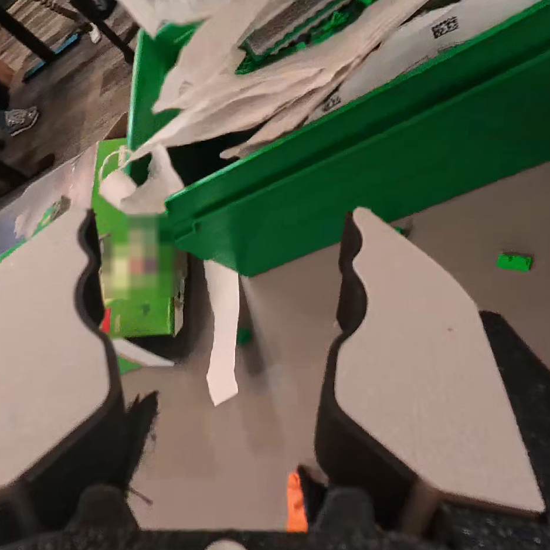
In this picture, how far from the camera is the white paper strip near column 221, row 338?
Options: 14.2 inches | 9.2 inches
14.2 inches
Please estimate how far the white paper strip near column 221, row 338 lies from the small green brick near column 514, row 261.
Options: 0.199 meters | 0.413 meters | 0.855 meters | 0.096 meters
0.199 meters
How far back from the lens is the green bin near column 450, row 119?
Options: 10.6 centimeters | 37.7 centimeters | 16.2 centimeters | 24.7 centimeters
24.7 centimeters
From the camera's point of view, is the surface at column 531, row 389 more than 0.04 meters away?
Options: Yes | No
Yes
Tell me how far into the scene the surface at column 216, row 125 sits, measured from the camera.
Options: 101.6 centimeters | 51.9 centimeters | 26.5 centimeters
26.5 centimeters
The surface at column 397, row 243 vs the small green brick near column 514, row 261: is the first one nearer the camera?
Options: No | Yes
Yes
